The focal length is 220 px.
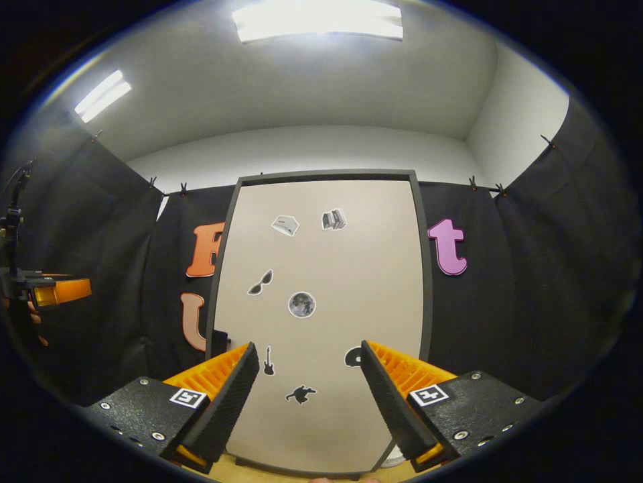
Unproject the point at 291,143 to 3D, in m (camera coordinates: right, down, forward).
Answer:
(-0.271, -1.062, 1.850)

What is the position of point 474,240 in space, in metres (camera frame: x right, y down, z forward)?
(0.755, -0.011, 0.862)

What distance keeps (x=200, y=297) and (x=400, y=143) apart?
2.175 metres

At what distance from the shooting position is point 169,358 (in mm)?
618

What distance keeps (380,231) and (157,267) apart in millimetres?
962

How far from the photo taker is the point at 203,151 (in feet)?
5.971

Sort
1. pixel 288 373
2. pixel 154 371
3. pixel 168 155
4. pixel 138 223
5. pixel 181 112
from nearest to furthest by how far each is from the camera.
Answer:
pixel 288 373, pixel 154 371, pixel 138 223, pixel 181 112, pixel 168 155

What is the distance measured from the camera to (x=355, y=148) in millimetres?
1831

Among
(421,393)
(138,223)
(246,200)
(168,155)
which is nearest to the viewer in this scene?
(421,393)

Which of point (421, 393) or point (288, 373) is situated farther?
point (288, 373)

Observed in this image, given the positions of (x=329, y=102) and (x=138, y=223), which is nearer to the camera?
(x=138, y=223)

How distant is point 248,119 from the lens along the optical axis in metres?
1.816

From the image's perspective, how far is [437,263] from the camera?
85.7 cm

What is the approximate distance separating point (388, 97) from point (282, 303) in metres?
2.096

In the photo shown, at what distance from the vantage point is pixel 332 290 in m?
0.332

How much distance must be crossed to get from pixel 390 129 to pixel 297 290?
231.0 cm

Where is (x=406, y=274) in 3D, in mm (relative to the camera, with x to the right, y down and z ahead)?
(138, 58, 322)

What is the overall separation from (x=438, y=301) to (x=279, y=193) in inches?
32.20

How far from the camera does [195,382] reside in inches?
2.70

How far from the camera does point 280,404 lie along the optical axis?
0.841 ft

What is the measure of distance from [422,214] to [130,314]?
1160 millimetres

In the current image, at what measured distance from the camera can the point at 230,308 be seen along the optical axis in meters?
0.339

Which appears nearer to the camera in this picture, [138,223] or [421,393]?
[421,393]
